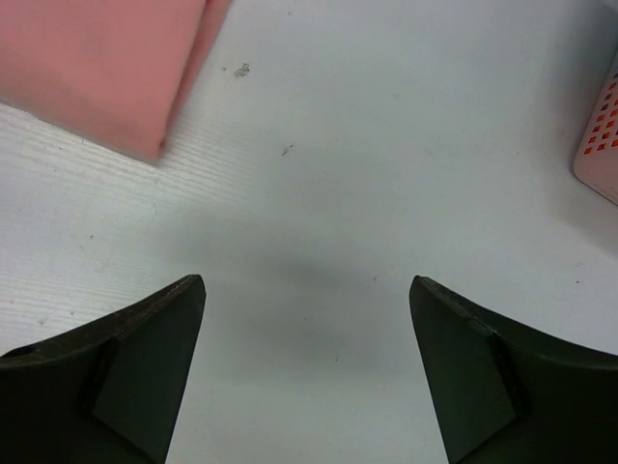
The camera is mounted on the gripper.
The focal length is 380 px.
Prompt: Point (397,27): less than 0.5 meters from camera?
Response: yes

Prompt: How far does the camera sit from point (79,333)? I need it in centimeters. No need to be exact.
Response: 9 centimeters

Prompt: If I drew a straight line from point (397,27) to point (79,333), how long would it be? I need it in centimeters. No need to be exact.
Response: 29 centimeters

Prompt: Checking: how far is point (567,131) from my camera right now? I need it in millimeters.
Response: 344 millimeters

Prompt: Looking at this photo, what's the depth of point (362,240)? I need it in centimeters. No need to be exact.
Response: 29 centimeters

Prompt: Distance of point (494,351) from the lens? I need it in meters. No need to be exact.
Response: 0.08 meters

